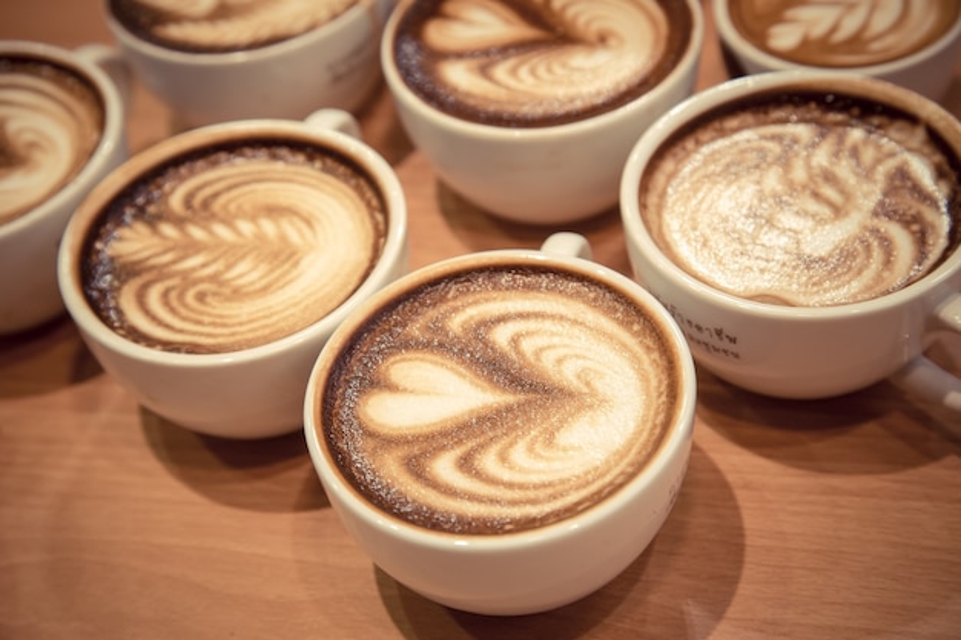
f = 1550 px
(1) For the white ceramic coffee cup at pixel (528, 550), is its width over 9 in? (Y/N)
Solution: N
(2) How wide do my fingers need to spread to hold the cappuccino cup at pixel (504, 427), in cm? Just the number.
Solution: 10.5
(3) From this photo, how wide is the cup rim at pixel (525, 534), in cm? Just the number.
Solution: 10.1
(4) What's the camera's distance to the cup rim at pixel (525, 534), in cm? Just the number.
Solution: 38.3
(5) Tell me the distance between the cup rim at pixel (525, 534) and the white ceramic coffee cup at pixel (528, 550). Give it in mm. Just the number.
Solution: 4
